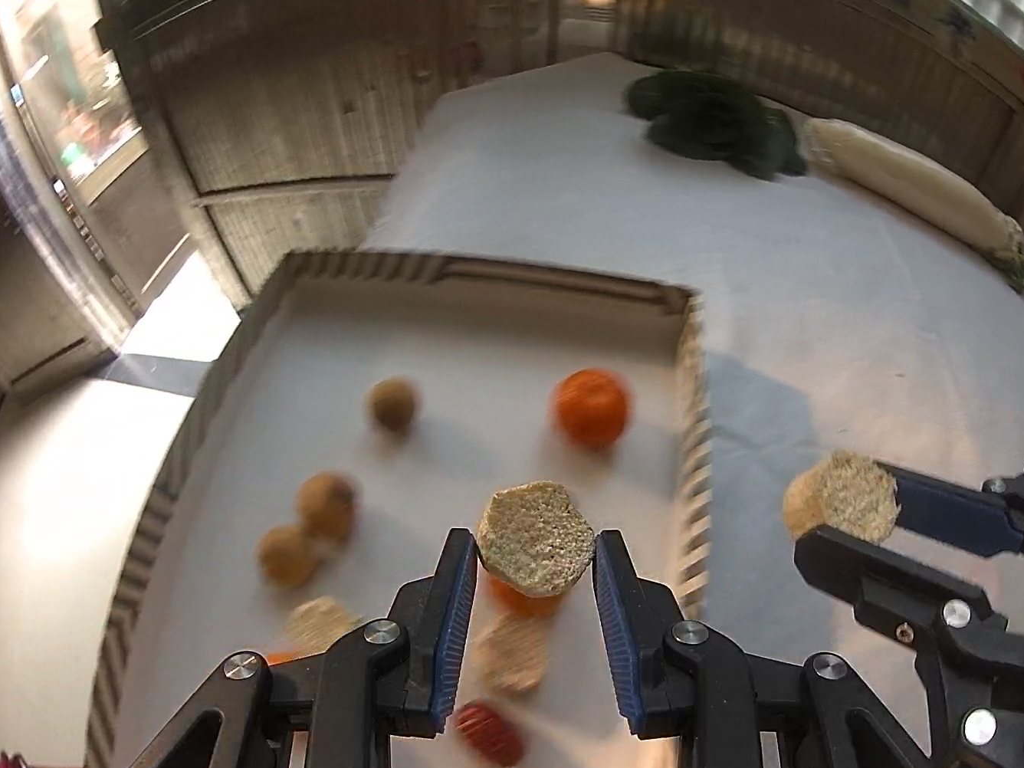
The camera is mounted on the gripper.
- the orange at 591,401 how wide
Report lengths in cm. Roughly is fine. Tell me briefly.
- The orange at 591,401: about 3 centimeters.
